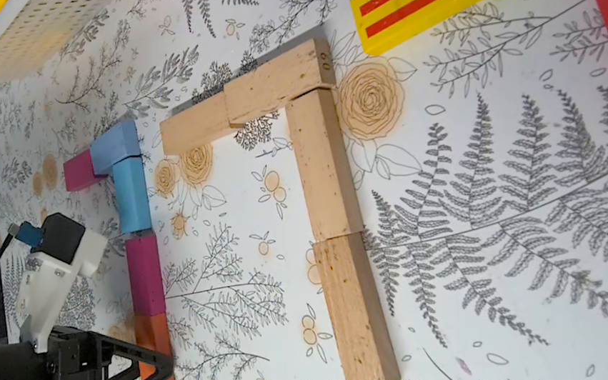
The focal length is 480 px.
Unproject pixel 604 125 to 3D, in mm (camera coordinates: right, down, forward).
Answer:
(114, -24, 212)

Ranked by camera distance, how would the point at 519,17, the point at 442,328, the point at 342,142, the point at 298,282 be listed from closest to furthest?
1. the point at 519,17
2. the point at 442,328
3. the point at 342,142
4. the point at 298,282

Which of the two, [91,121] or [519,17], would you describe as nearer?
[519,17]

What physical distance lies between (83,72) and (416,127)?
34.9 cm

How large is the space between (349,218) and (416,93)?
68 mm

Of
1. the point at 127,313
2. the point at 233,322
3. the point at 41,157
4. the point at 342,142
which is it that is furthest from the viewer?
the point at 41,157

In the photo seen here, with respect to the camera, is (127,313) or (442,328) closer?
(442,328)

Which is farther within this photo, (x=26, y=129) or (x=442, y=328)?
(x=26, y=129)

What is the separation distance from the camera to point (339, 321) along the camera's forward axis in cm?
27.1

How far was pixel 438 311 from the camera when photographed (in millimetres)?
255

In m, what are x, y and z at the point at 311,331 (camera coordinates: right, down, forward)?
(0.002, 0.081, 0.302)

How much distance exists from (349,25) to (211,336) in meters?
0.23

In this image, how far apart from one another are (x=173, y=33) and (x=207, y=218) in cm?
13.8

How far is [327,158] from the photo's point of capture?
0.27 meters

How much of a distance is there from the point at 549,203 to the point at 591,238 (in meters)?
0.02

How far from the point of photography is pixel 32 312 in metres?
0.33

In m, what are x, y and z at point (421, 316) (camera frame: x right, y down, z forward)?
(0.056, 0.059, 0.260)

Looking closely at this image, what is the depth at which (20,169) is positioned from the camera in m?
0.57

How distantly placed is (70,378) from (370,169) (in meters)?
0.23

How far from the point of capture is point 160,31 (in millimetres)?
374

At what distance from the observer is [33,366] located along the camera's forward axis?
0.30 metres

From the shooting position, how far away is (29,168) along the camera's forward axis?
548 mm

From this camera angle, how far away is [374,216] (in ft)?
0.89
